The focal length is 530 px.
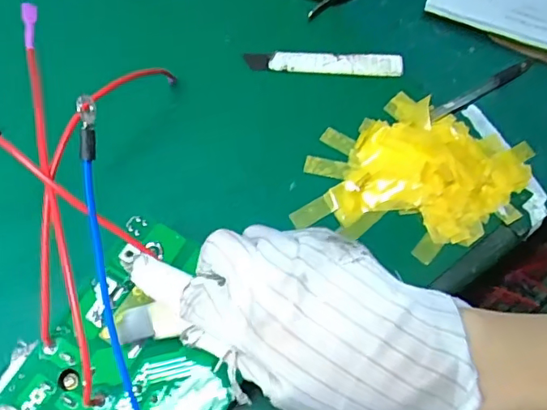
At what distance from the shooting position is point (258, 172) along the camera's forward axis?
1.370ft

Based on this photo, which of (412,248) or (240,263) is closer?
(240,263)

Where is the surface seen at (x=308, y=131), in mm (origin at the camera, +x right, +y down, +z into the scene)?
(28, -61, 445)

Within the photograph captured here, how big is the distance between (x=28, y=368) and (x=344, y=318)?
178 millimetres

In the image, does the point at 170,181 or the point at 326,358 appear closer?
the point at 326,358

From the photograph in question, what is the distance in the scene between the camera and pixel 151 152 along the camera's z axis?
41.6 centimetres

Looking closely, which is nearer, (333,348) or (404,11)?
(333,348)

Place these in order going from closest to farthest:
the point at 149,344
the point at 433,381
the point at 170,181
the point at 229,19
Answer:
1. the point at 433,381
2. the point at 149,344
3. the point at 170,181
4. the point at 229,19

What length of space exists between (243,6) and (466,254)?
280 mm

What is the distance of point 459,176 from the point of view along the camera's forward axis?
42.3cm

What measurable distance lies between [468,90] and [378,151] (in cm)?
11.2

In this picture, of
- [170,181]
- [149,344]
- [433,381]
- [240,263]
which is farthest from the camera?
[170,181]

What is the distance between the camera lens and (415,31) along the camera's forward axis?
19.97 inches

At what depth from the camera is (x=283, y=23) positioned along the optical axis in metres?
0.482

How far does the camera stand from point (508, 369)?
24.4cm

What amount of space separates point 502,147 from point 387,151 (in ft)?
0.348

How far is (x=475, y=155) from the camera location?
0.447m

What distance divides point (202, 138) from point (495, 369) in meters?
0.270

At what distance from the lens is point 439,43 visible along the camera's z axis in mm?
506

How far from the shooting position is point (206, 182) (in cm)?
40.9

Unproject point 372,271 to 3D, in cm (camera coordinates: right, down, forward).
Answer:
(4.7, 3.2, 25.7)

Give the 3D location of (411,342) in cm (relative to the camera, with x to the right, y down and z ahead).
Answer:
(5.9, 6.0, 23.6)

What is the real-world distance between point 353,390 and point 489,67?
1.206 ft
